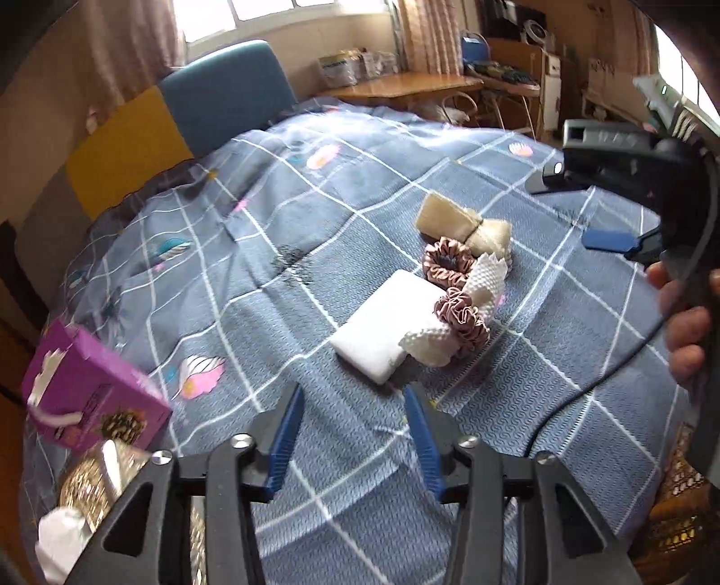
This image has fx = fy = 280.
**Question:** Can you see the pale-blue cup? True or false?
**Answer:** False

**Question:** Locate a grey-blue checked quilt and estimate the distance from the camera (millimetres). If something is missing from the image, reply "unknown".
**Answer:** (279, 251), 325 mm

**Question:** Looking at this photo, would you say the point at (522, 358) is nearer to the camera than the point at (184, 380)? True or false?
**Answer:** True

